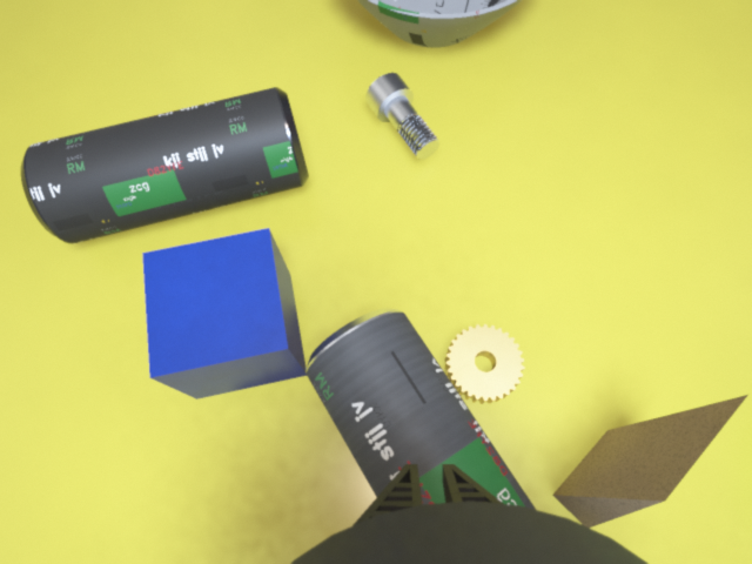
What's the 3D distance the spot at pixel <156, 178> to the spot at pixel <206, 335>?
About 91 millimetres.
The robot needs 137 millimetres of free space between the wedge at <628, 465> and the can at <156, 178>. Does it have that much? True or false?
True.
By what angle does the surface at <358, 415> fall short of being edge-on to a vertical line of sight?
About 52 deg.
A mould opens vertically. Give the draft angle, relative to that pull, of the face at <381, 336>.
About 71 deg.
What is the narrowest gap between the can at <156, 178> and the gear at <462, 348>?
About 114 millimetres.
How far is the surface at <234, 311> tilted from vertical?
About 90 deg.
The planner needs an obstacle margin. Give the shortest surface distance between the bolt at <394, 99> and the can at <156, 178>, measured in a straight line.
About 44 millimetres.
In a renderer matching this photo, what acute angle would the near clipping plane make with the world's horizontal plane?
About 21 deg.
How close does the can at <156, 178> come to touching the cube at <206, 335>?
About 36 millimetres.
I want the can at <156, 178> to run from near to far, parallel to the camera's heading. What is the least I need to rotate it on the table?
About 78 deg.
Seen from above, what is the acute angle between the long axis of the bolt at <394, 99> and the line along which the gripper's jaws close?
About 59 deg.
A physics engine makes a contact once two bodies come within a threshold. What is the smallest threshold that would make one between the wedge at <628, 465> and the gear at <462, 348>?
About 44 millimetres.
